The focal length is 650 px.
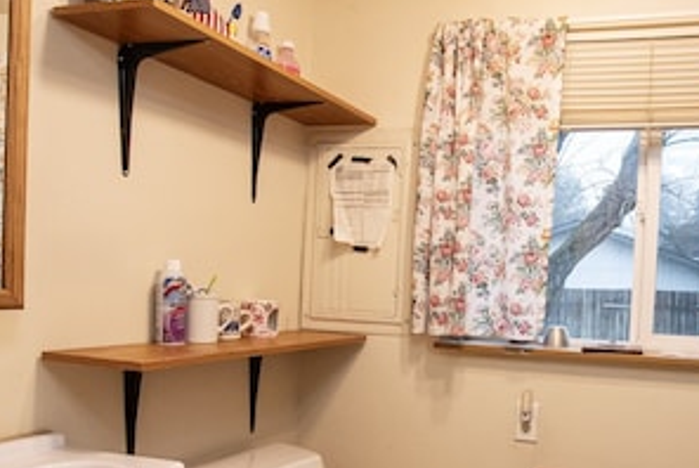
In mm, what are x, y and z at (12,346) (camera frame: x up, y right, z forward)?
(-254, -688, 1565)

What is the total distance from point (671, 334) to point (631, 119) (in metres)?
0.69

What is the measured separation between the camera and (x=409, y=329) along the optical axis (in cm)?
222

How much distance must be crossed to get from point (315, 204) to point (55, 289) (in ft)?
3.25

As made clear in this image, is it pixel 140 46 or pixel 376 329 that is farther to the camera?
pixel 376 329

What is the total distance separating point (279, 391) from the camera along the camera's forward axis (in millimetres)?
2322

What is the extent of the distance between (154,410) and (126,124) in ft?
2.41

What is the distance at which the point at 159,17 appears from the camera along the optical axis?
5.32 ft

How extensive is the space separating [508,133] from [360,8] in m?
0.75

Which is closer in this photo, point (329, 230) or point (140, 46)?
point (140, 46)

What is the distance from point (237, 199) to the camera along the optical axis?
2.18 meters

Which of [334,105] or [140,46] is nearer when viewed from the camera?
[140,46]

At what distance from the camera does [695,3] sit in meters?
1.90

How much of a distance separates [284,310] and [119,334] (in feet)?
2.22

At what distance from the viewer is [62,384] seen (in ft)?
5.40

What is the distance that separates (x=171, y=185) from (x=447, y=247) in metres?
0.81

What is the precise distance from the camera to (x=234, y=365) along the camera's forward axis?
214 cm

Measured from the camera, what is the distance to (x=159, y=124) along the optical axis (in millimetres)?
1933

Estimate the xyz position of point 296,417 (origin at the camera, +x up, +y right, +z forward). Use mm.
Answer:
(-668, -182, 2389)

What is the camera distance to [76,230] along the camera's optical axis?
1.71 metres

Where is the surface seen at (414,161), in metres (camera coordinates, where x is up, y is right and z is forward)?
(0.24, 0.24, 2.28)
